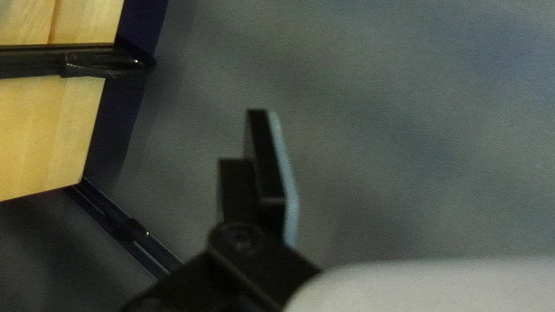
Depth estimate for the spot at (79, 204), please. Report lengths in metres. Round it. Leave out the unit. 0.76
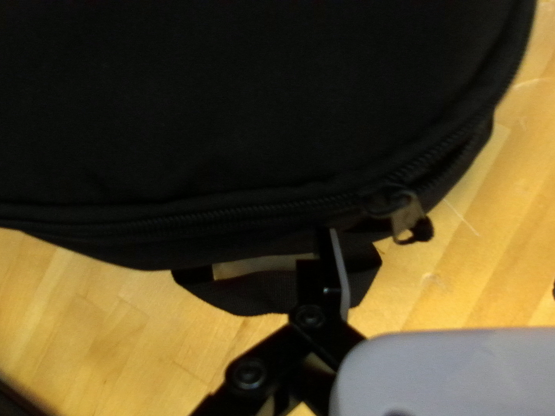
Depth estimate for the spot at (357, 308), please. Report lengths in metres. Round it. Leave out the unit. 0.24
